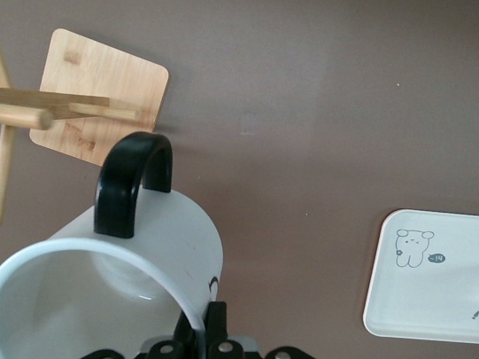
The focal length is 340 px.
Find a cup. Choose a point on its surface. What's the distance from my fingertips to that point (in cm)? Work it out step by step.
Where the fingertips would meet: pixel (205, 321), depth ≈ 16.4 cm
Cup: pixel (95, 287), depth ≈ 20.2 cm
Ahead = object depth - fingertip depth = 20.2 - 16.4 = 3.8 cm
Right of the fingertips ≈ -6.8 cm
Down from the fingertips ≈ -0.6 cm
Total distance = √(ahead² + right² + down²) = √(3.8² + (-6.8)² + (-0.6)²) = 7.8 cm
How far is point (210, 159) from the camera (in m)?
0.497
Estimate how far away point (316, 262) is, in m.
0.536
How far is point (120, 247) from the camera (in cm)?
12.8
